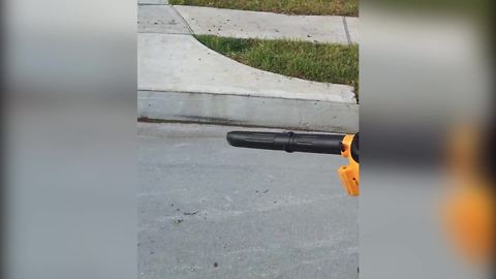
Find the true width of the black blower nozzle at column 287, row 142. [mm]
about 78 millimetres
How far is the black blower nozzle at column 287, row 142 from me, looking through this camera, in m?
about 4.516 metres
